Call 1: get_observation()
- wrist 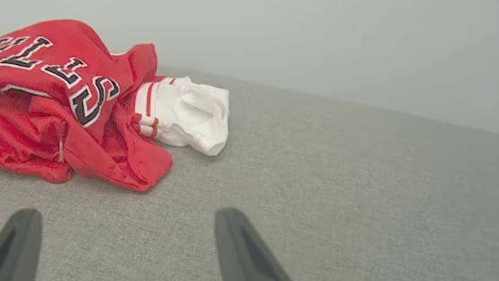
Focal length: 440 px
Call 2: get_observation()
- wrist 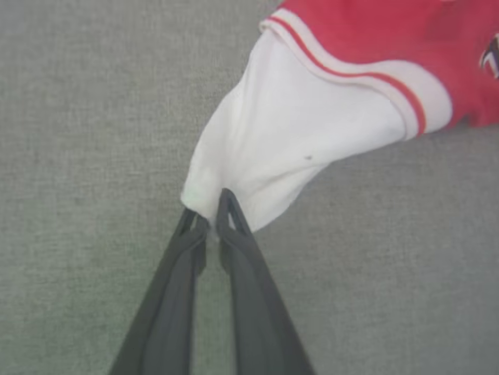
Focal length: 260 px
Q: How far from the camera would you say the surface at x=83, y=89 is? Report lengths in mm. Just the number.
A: 122
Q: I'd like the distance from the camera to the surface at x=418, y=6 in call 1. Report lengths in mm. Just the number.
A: 688
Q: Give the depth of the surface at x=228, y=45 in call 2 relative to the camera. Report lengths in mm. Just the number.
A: 142
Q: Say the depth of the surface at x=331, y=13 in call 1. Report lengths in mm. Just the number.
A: 706
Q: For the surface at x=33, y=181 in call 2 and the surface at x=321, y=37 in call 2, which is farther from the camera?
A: surface at x=321, y=37 in call 2
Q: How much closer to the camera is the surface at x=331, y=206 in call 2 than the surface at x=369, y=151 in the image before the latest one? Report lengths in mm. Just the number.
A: 269
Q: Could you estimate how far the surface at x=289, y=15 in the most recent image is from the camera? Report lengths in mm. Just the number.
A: 144
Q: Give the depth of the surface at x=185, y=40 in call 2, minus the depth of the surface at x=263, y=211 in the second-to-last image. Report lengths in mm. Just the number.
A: -163
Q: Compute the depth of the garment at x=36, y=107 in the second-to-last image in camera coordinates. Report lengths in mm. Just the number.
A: 274
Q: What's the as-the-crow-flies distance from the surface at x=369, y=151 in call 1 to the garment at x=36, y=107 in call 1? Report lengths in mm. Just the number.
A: 276
